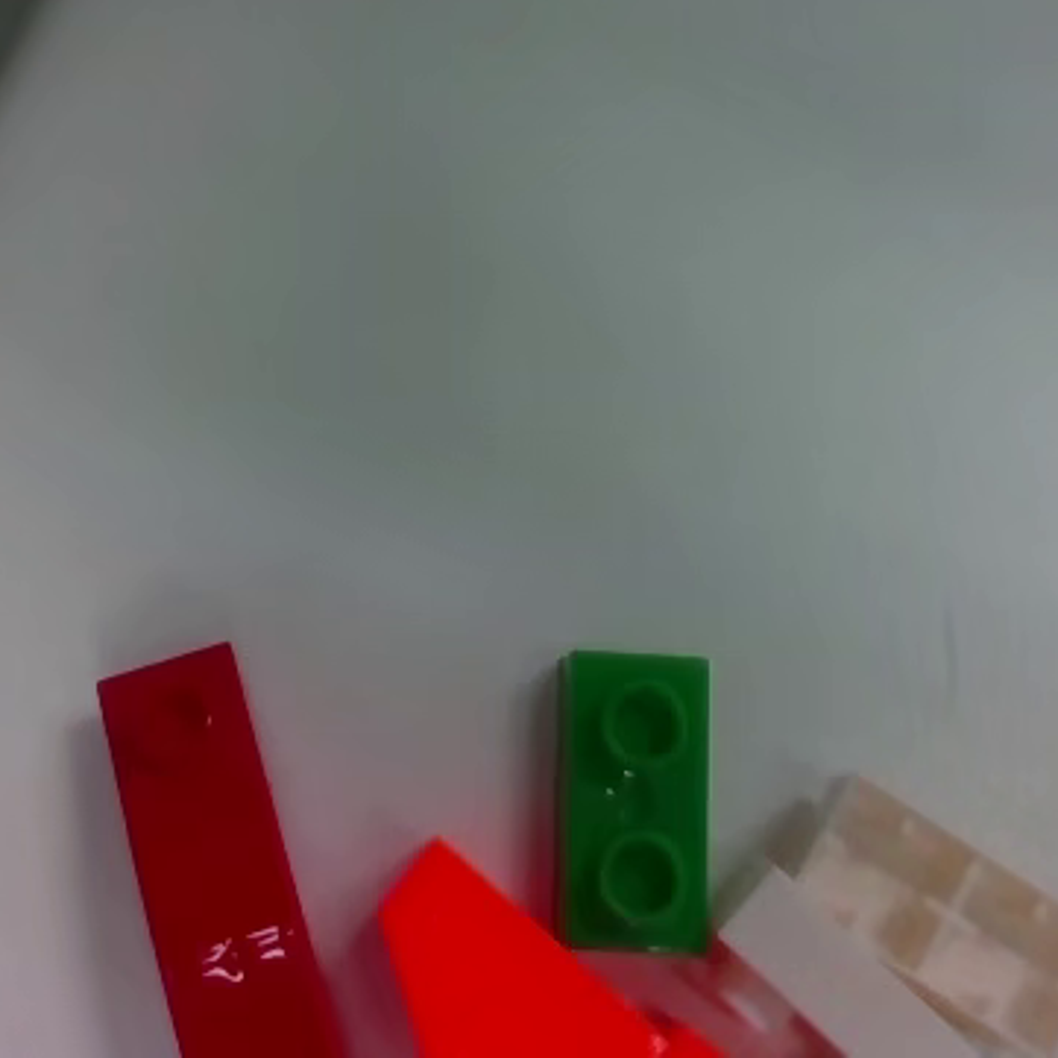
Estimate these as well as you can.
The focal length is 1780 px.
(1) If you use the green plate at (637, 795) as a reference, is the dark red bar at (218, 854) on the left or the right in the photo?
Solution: left
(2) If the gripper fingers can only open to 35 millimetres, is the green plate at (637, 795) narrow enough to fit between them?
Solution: Yes
